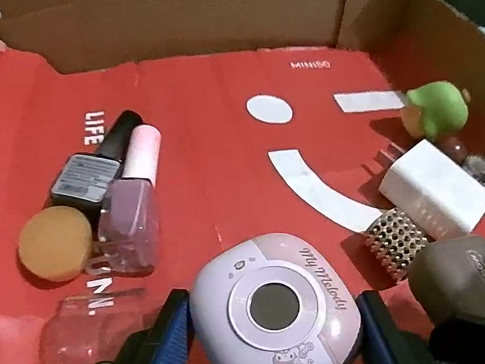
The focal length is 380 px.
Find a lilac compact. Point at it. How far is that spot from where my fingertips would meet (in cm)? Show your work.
Where the fingertips would meet: pixel (271, 301), depth: about 13.1 cm
Lilac compact: pixel (276, 320), depth: about 9.9 cm
Ahead = object depth - fingertip depth = 9.9 - 13.1 = -3.2 cm
Right of the fingertips: about 0.1 cm
Down from the fingertips: about -0.3 cm
Straight-line distance = sqrt(ahead^2 + right^2 + down^2) = sqrt((-3.2)^2 + 0.1^2 + (-0.3)^2) = 3.2 cm
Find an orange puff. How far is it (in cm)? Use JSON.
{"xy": [54, 244], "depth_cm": 15.0}
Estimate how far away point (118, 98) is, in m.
0.24
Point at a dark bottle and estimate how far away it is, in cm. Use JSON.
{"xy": [93, 170], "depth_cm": 17.4}
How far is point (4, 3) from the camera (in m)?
0.19
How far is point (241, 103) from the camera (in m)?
0.25
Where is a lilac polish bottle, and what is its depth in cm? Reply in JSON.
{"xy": [133, 213], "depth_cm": 15.1}
